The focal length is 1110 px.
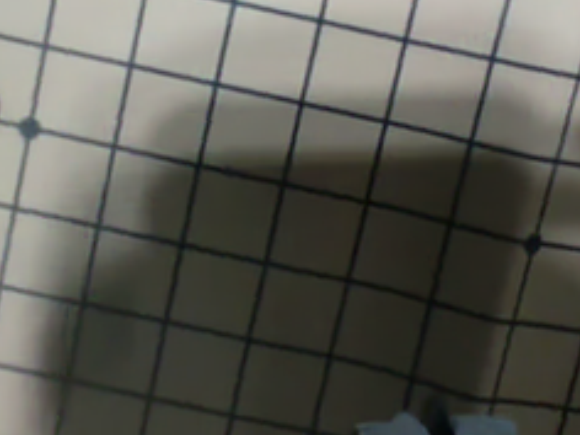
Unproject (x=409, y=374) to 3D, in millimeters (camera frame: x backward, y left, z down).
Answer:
(-314, -33, 44)

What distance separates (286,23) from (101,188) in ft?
0.221

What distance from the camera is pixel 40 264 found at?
306 mm

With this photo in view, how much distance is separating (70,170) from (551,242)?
0.134 m

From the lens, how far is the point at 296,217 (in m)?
0.306

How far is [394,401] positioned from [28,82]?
135 millimetres

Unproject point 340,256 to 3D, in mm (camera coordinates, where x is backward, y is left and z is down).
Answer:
(-308, -14, 11)

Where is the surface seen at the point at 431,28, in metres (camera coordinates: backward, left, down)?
(-0.299, -0.038, -0.051)

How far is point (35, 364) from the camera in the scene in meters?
0.311

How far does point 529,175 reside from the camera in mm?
306

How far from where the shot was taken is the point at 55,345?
0.310m

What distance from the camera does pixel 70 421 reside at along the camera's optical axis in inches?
12.36

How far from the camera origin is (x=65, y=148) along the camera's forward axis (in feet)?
0.989

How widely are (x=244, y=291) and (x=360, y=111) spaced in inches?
2.32

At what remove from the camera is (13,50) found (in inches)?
11.68

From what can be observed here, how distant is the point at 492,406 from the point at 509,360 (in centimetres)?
1.4

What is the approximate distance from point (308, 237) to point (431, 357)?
0.049 metres

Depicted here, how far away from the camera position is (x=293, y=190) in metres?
0.305
